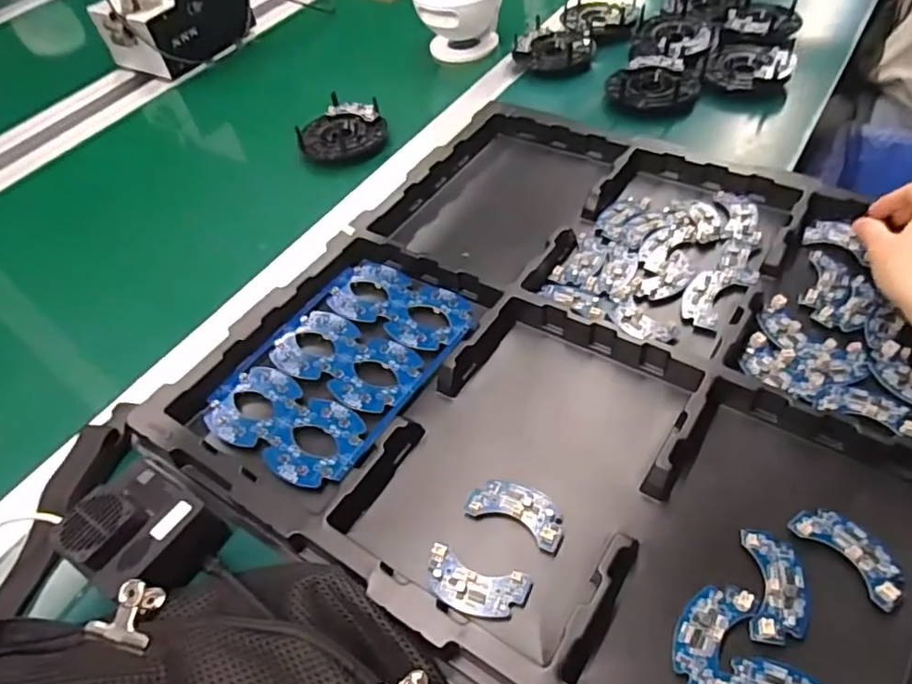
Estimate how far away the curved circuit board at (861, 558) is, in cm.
34.8
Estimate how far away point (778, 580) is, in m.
0.337
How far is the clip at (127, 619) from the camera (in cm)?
33.2
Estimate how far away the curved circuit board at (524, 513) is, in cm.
38.3
